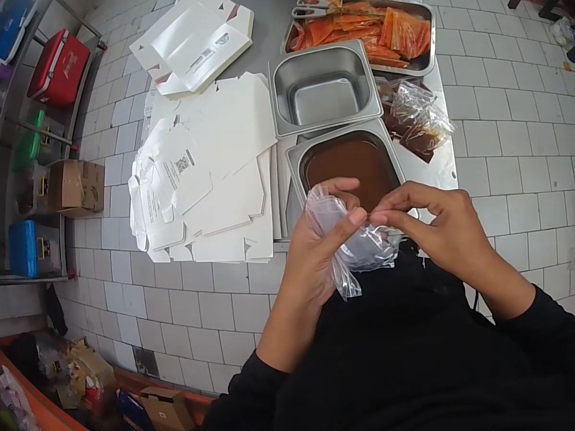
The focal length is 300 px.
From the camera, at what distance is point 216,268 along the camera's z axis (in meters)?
1.486

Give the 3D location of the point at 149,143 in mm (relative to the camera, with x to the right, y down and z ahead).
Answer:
(-329, -155, 618)

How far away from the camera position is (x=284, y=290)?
0.308 m

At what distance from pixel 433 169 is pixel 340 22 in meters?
0.353

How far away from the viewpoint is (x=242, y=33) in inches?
22.86

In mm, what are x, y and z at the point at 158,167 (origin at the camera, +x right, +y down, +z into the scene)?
(-286, -97, 596)

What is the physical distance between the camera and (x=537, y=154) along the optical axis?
1123 mm

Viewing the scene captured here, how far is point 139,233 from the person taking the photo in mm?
605

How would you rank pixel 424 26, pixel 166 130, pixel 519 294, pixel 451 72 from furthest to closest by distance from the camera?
pixel 451 72, pixel 166 130, pixel 424 26, pixel 519 294

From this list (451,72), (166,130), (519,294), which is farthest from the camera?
(451,72)

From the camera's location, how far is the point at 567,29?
37.88 inches

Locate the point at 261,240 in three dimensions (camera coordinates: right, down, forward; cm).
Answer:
(-4.7, 4.5, 53.2)

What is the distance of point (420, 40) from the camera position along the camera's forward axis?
471 millimetres

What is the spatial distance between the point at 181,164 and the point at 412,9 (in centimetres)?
60.6

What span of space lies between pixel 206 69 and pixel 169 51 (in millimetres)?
162

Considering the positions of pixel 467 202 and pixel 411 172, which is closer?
pixel 467 202

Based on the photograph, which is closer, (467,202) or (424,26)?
(467,202)

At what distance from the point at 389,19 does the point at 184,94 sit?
0.476 m

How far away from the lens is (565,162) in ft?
3.495

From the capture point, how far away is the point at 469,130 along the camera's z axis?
4.015 feet

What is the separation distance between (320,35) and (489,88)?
4.163 ft

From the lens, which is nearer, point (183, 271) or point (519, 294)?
point (519, 294)

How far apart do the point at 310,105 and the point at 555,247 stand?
1.494 m
